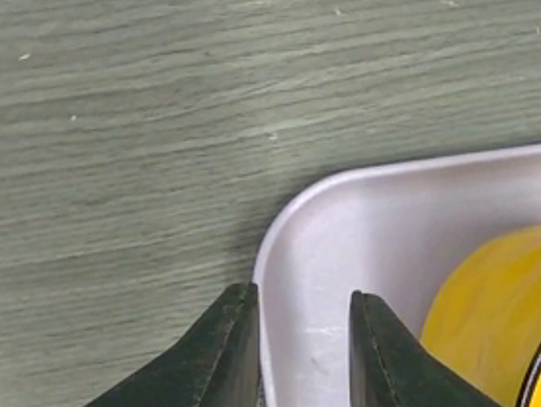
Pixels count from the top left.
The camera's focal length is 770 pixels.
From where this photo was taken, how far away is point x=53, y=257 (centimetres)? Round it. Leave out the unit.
22
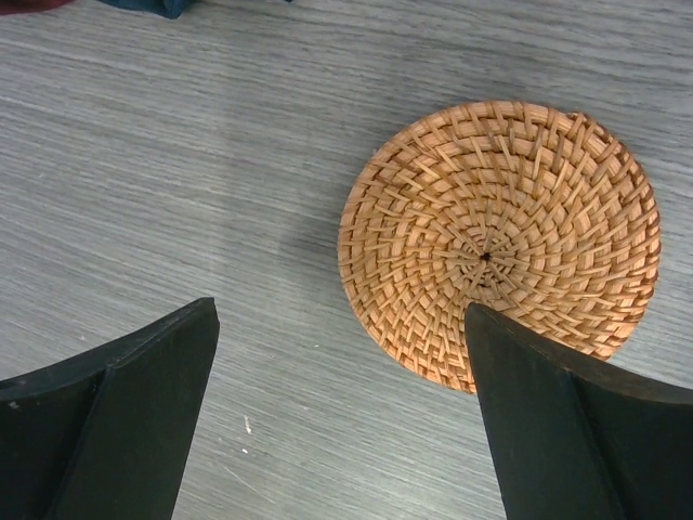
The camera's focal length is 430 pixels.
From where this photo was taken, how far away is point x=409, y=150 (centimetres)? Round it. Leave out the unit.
14
